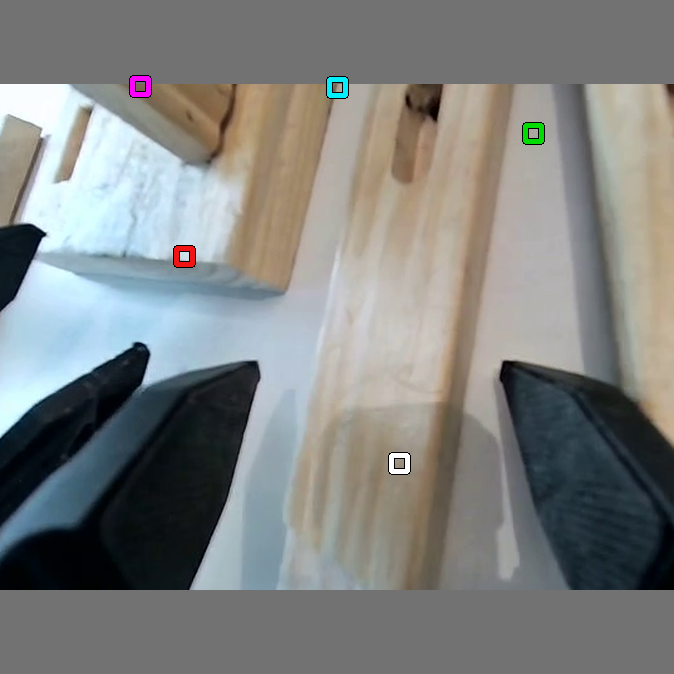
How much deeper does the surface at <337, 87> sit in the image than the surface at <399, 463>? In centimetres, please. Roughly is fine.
approx. 7 centimeters
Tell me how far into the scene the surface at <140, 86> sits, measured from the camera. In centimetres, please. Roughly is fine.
approx. 11 centimeters
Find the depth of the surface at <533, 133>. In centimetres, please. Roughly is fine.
approx. 11 centimeters
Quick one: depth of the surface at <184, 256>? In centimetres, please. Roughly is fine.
approx. 13 centimeters
